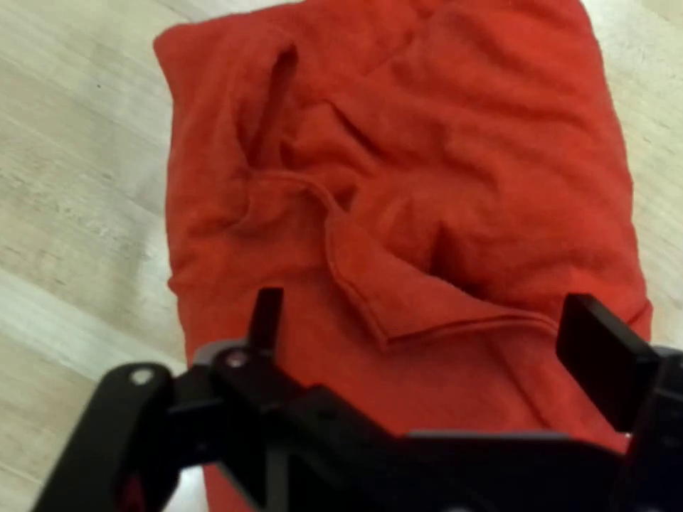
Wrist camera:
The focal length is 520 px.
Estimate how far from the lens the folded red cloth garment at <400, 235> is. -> It's 19.4 cm away.
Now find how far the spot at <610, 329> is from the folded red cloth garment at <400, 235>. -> Roughly 7.9 cm in a straight line.
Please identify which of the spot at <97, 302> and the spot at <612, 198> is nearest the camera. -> The spot at <612, 198>.
